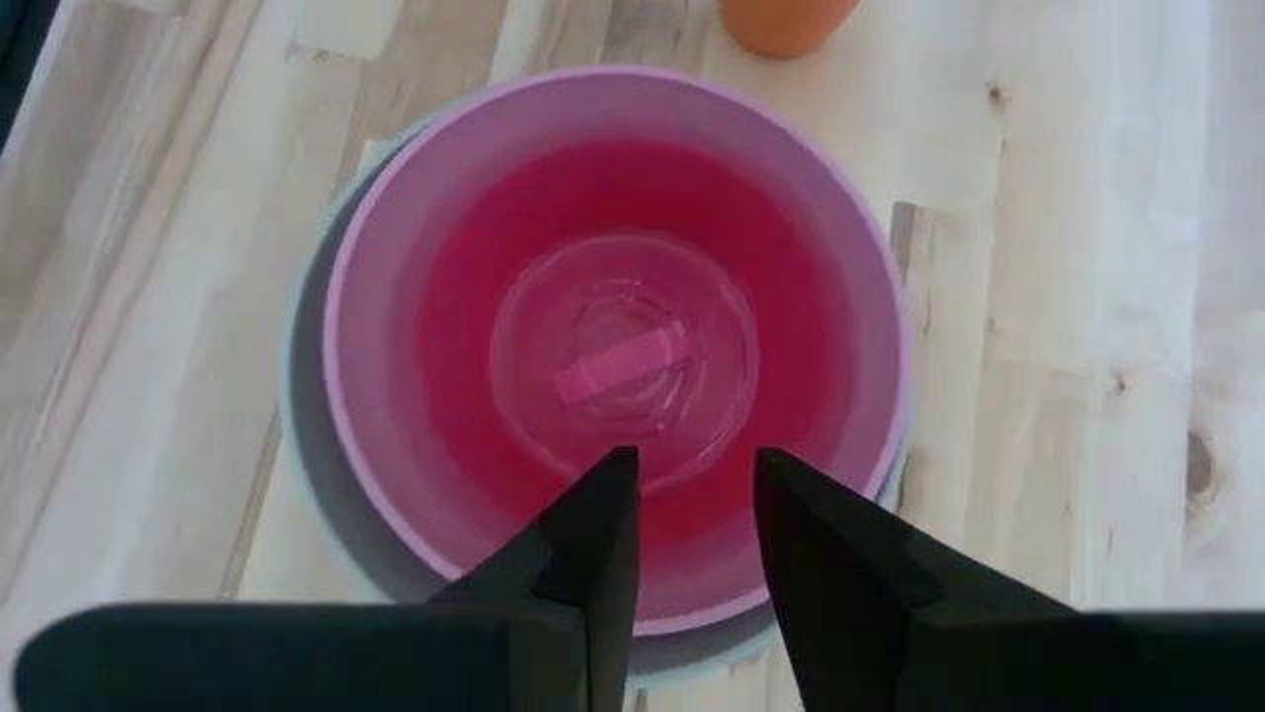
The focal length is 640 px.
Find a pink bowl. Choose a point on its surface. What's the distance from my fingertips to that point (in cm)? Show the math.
Where the fingertips would meet: pixel (698, 470), depth ≈ 10.9 cm
Pink bowl: pixel (613, 285), depth ≈ 23.0 cm
Forward = object depth - fingertip depth = 23.0 - 10.9 = 12.1 cm
Right of the fingertips ≈ -1.9 cm
Down from the fingertips ≈ -4.6 cm
Total distance = sqrt(forward^2 + right^2 + down^2) = sqrt(12.1^2 + (-1.9)^2 + (-4.6)^2) = 13.1 cm
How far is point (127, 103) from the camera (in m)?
0.264
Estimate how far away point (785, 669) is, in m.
0.237
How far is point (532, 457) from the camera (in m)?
0.210
